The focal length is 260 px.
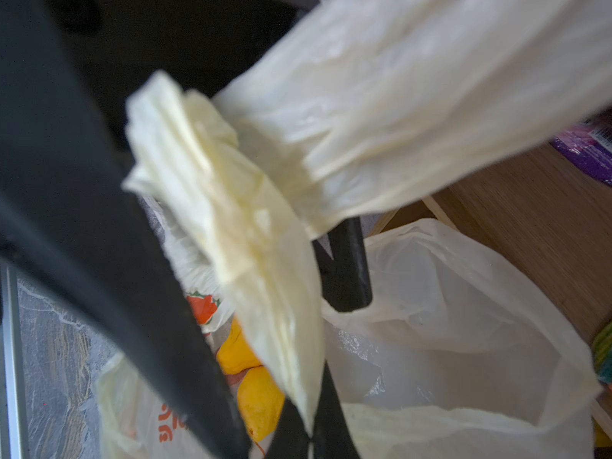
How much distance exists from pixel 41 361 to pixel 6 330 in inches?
2.37

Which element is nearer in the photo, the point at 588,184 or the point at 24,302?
the point at 588,184

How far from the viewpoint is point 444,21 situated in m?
0.040

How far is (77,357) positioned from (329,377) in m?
0.362

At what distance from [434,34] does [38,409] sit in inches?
17.50

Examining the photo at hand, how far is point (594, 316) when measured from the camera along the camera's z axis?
0.575 feet

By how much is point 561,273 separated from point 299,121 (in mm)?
236

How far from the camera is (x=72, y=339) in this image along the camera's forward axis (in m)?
0.306

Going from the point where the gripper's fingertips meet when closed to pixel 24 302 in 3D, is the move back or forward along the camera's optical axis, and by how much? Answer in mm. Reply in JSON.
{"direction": "forward", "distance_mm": 223}

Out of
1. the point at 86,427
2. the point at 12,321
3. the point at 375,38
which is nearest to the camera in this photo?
the point at 375,38

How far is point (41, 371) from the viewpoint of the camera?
29.3 centimetres

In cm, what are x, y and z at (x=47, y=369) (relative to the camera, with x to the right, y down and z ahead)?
(-29.3, 14.9, 29.4)

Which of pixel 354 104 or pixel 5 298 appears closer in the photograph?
pixel 354 104

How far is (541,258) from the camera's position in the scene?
18.9 cm

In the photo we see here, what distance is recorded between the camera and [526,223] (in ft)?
0.655

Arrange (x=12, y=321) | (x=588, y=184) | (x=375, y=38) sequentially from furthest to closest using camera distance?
(x=12, y=321) → (x=588, y=184) → (x=375, y=38)

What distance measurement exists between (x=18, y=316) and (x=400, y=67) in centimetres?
46.7

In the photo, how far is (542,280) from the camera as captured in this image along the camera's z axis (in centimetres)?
18.3

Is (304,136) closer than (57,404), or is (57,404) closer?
(304,136)

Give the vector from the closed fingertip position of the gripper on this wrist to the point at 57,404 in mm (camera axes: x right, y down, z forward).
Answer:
(-270, 130, 188)

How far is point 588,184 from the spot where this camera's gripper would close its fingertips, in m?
0.284

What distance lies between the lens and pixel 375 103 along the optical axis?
46 mm

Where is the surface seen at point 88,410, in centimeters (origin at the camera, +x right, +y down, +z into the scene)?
(-23.6, 18.4, 28.2)

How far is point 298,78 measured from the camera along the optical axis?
0.048 m

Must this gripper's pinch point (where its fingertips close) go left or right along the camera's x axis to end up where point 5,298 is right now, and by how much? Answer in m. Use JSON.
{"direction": "left", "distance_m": 0.370}

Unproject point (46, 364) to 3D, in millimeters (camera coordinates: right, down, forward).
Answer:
(-295, 144, 295)
